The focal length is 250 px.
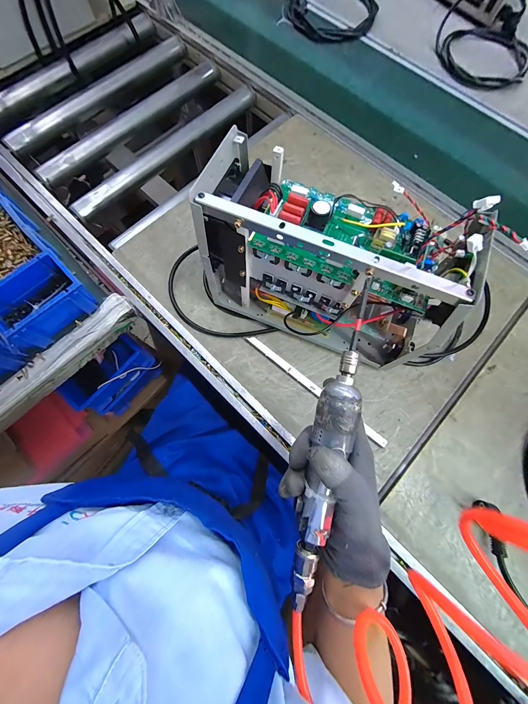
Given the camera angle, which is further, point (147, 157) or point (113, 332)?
point (147, 157)

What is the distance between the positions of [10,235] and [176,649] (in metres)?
0.672

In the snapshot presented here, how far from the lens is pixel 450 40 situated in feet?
2.379

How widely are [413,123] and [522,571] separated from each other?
965 mm

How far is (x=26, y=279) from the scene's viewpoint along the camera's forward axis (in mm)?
441

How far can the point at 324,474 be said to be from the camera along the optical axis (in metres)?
0.199

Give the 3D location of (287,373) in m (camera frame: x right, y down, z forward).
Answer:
(0.044, 0.041, 0.473)

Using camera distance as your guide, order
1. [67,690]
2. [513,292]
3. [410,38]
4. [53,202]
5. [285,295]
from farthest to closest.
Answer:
[410,38], [53,202], [513,292], [285,295], [67,690]

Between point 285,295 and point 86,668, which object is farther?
point 285,295

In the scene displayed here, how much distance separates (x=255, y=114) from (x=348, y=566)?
1034 millimetres

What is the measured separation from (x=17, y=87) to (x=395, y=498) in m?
1.377

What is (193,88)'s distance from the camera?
725mm

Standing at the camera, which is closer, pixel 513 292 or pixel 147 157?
pixel 513 292

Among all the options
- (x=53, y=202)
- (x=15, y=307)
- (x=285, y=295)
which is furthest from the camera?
(x=53, y=202)

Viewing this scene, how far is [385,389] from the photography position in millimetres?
470

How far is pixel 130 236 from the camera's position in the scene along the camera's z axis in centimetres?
56.9

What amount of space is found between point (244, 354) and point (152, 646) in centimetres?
37.8

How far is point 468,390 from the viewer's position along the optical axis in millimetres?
470

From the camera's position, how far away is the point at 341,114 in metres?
0.665

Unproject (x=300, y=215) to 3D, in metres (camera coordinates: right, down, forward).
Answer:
(0.045, -0.167, 0.312)

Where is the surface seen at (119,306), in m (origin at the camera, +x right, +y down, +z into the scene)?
(-0.272, -0.086, 0.480)

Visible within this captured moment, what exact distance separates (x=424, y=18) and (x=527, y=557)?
4.320ft

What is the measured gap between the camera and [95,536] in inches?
7.32
